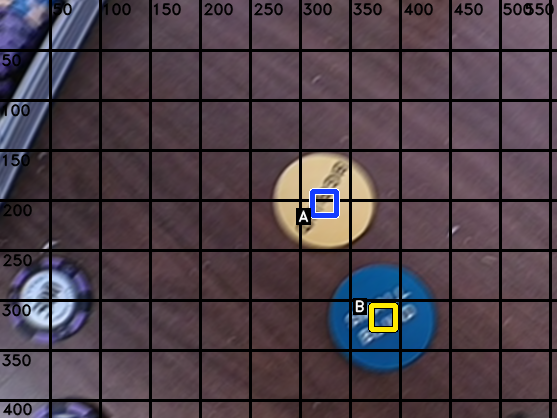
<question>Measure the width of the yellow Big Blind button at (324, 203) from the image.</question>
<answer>About 1.9 inches across.</answer>
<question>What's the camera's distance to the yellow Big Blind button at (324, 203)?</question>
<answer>Close to 10.2 inches.</answer>
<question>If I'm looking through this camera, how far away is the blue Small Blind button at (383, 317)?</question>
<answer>Looks like 9.3 inches.</answer>
